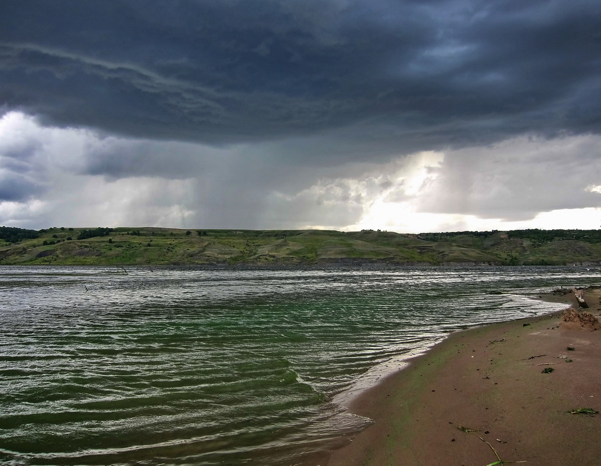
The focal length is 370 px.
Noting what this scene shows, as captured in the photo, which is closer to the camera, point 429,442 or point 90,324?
point 429,442

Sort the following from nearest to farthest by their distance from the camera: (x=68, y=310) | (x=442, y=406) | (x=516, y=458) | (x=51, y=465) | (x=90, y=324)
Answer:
(x=516, y=458)
(x=51, y=465)
(x=442, y=406)
(x=90, y=324)
(x=68, y=310)

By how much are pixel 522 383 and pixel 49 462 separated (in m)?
13.4

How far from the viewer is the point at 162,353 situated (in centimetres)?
1952

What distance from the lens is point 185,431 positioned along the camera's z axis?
10.5m

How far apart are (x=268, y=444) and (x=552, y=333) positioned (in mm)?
16238

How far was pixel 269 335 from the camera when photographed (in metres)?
24.5

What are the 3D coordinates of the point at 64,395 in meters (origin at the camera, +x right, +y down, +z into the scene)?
(-8.68, 6.00, 13.62)

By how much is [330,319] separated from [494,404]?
21.0 metres

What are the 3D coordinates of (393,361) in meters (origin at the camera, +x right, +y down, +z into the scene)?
(4.50, 6.21, 17.84)

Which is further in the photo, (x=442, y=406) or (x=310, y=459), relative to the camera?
(x=442, y=406)

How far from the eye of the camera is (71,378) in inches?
619

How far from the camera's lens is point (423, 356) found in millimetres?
18344

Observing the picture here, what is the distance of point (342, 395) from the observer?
13.4 m

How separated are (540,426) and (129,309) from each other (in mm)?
38005

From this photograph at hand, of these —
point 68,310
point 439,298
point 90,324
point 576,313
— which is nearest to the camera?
point 576,313

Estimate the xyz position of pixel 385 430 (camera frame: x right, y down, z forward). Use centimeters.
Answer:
(236, 547, 1021)

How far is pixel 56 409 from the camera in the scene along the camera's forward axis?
1239 centimetres

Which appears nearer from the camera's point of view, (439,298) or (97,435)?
(97,435)

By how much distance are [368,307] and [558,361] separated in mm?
25351

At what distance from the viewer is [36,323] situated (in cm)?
3036

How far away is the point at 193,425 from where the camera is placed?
35.8 feet

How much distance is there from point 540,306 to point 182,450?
137ft
